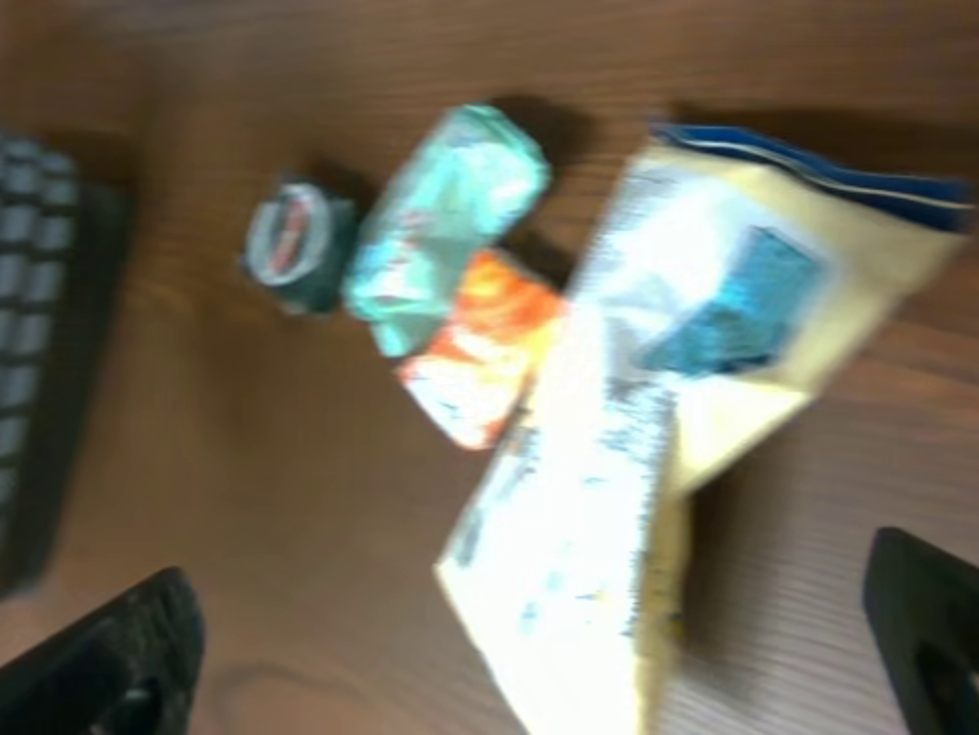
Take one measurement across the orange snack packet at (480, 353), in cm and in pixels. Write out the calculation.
True size ≈ 7.0 cm
Edges: (437, 419), (531, 278)
Size in the image = √((531 − 437)² + (419 − 278)²) = 169 px
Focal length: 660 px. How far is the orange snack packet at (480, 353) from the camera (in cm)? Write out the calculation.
Distance = focal length × true size ÷ size in the image = 660 × 7.0 ÷ 169 = 27.3 cm
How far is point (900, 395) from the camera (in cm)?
21.4
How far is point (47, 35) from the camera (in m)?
0.591
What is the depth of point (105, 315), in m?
0.478
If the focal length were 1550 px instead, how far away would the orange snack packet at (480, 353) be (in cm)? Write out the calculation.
Distance = focal length × true size ÷ size in the image = 1550 × 7.0 ÷ 169 = 64.2 cm
